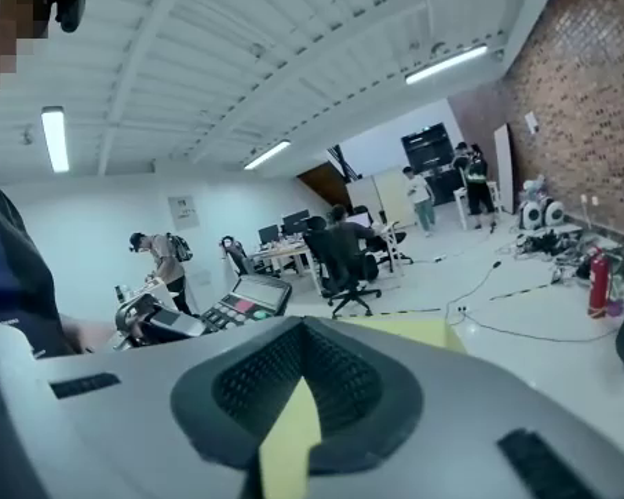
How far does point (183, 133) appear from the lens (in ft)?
8.882

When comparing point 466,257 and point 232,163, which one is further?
point 232,163

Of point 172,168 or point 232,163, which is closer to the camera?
point 172,168

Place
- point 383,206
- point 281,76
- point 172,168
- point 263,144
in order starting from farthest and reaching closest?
1. point 383,206
2. point 263,144
3. point 172,168
4. point 281,76

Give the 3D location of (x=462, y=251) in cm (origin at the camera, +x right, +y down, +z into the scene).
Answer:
(240.0, 9.1, 296.9)

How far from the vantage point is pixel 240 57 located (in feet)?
5.297

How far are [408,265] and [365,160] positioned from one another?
203.25 inches

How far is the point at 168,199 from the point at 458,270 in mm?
4772

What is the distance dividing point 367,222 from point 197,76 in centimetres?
299.3

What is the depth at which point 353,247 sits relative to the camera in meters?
2.355

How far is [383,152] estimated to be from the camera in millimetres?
7190

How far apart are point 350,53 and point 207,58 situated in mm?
1809

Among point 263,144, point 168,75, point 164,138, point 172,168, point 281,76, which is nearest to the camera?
point 168,75

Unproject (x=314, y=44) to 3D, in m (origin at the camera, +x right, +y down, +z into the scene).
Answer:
(0.065, -2.288, 1.684)

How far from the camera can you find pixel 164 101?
1826 millimetres

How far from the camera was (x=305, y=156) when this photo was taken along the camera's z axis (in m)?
4.668

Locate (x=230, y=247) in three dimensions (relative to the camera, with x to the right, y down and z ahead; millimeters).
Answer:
(-1258, -14, 3089)

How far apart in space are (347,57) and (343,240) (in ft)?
8.040

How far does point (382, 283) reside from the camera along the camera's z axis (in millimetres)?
3009

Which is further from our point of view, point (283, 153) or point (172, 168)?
point (283, 153)

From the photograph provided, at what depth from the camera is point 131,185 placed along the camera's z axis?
9.217 feet

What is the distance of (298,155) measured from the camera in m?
4.711

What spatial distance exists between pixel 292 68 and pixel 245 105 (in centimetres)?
88.5
